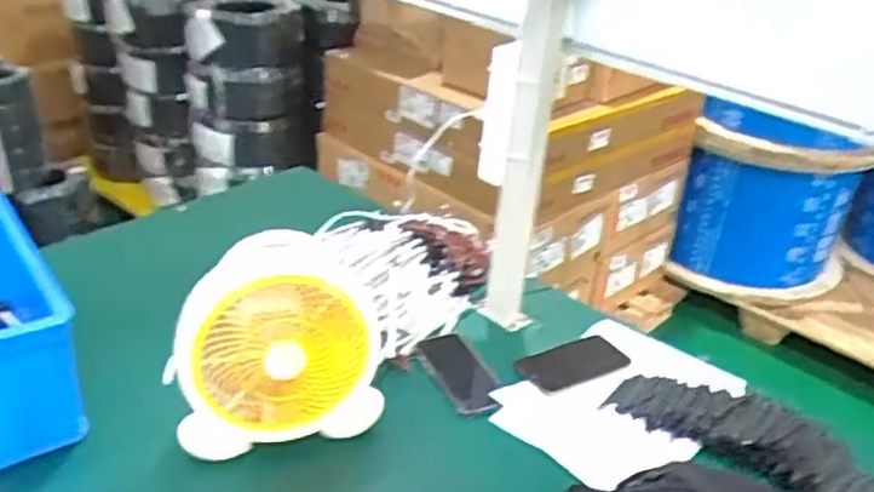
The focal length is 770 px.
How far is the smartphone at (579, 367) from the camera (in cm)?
105.6
